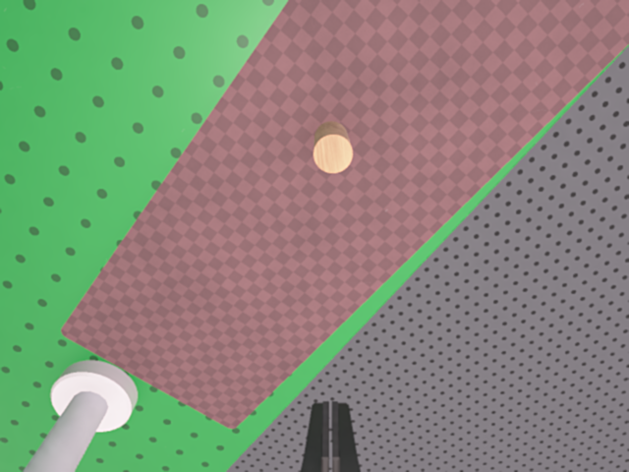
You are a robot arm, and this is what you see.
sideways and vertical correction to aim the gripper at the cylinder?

Right 0.2 centimetres; up 0.9 centimetres

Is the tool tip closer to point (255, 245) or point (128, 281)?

Point (255, 245)

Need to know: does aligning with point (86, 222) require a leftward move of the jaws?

Yes

